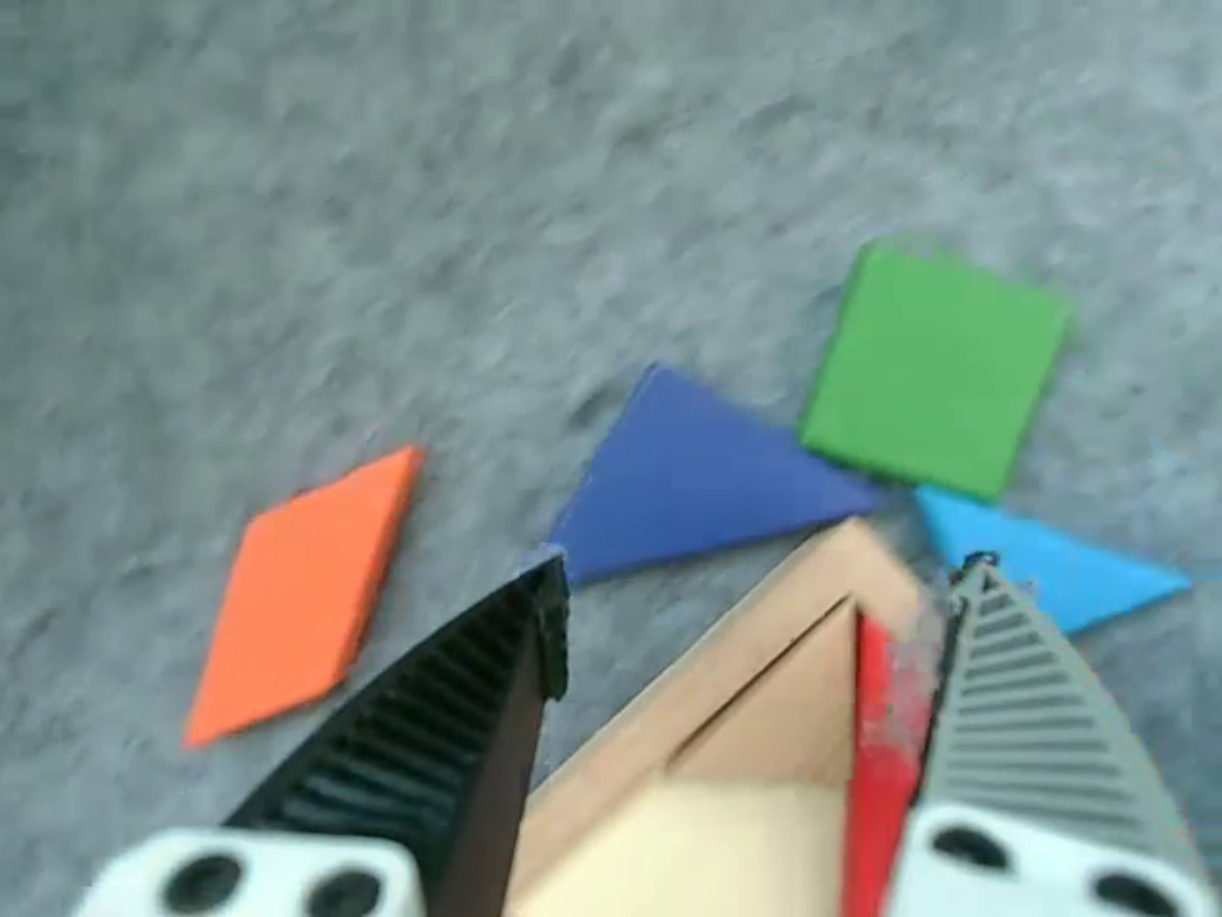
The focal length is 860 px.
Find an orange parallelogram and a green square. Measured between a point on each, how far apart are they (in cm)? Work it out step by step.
Orange parallelogram: pixel (308, 595), depth ≈ 15.9 cm
Green square: pixel (936, 369), depth ≈ 14.1 cm
Difference in the image plane ≈ 11.5 cm
Depth difference = 15.9 − 14.1 = 1.8 cm
Distance = √(difference in the image plane² + depth difference²) = √(11.5² + 1.8²) = 11.6 cm
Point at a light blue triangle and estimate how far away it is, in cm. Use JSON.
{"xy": [1041, 562], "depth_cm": 14.8}
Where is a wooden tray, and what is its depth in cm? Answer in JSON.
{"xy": [755, 660], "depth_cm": 15.5}
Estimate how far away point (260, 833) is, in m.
0.077
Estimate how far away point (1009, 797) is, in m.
0.079
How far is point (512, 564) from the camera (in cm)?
16.5
